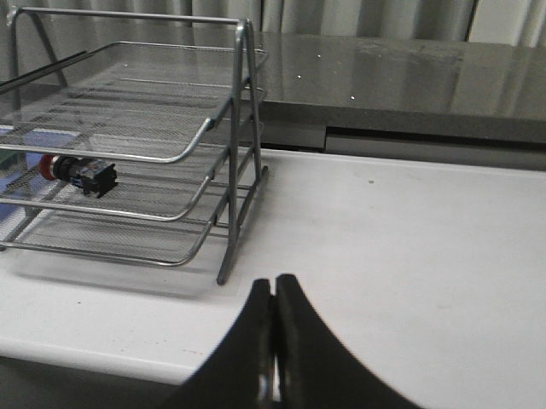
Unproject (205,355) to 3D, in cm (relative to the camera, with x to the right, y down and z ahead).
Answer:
(-6.2, 15.4, 40.3)

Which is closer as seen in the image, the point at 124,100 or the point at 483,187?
the point at 124,100

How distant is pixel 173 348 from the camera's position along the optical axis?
410mm

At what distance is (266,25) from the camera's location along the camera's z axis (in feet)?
4.100

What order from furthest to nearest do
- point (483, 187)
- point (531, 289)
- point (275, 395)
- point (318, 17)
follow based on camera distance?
1. point (318, 17)
2. point (483, 187)
3. point (531, 289)
4. point (275, 395)

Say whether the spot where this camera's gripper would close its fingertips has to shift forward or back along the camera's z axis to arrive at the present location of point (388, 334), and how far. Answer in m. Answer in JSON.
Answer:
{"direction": "forward", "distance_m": 0.310}

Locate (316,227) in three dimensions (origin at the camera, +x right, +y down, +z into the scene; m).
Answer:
(0.064, 0.046, 0.578)

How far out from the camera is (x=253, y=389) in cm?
6.4

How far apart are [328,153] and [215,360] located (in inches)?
28.33

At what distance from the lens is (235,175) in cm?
49.8

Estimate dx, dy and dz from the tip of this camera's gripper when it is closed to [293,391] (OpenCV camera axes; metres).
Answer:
(0.001, 0.000, -0.048)

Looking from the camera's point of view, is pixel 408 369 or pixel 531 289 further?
pixel 531 289

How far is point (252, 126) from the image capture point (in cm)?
58.9

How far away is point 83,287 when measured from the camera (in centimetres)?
47.7

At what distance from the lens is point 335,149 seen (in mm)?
771

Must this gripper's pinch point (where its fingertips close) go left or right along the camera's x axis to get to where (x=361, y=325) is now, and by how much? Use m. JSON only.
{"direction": "right", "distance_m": 0.091}

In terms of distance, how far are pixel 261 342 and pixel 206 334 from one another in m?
0.367

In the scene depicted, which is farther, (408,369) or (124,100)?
(124,100)

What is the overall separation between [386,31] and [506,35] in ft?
1.018

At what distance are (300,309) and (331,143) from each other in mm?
692

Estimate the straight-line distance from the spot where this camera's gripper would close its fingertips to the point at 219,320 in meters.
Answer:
0.341

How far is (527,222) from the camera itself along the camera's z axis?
59.5cm

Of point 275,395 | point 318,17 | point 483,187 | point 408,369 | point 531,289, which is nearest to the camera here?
point 275,395

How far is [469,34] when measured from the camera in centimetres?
115.6

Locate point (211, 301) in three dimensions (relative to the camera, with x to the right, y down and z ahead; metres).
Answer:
(-0.065, 0.117, 0.461)

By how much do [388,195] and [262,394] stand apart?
61.8 cm

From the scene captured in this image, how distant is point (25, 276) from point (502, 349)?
20.54 inches
